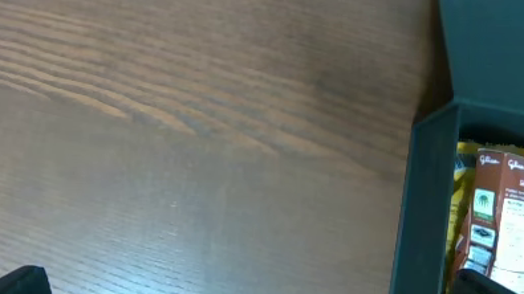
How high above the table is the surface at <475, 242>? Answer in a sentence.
Its height is 73 millimetres.

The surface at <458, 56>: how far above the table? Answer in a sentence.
It's 64 millimetres up.

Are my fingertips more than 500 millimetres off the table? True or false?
False.

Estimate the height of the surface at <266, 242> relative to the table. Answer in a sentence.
It's 0 millimetres up.

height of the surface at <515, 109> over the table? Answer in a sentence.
Its height is 81 millimetres.

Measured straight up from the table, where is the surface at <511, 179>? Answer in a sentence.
It's 78 millimetres up.

